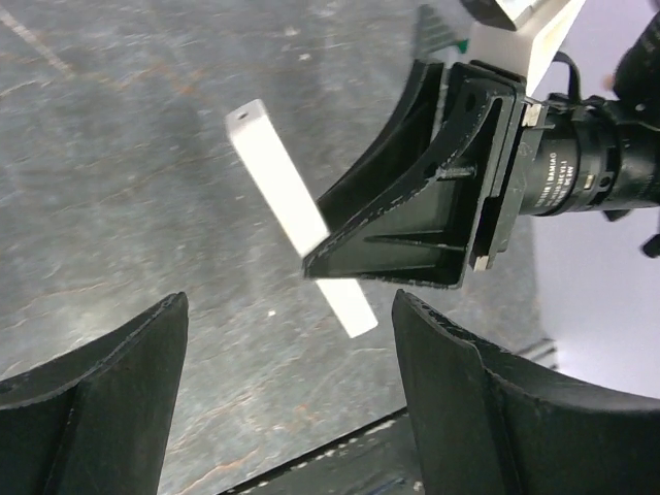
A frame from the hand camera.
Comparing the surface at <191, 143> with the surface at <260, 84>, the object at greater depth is the surface at <260, 84>.
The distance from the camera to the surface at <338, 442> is 41 cm.
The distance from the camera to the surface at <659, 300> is 68 cm.
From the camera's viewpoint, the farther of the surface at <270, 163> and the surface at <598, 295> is the surface at <598, 295>.
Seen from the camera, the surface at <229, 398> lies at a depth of 33 cm.
